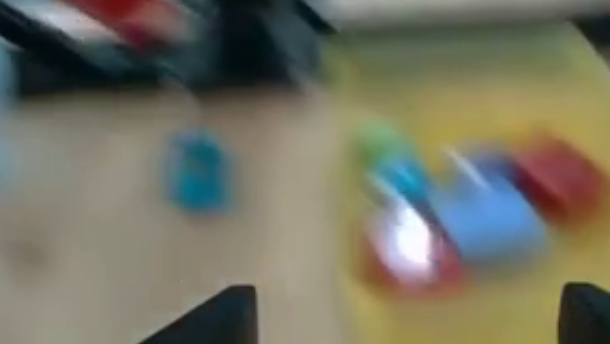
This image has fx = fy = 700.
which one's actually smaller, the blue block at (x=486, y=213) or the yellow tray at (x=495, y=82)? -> The blue block.
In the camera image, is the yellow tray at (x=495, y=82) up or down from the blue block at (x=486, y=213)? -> Up.
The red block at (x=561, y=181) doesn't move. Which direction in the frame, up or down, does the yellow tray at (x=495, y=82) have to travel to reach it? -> Down.
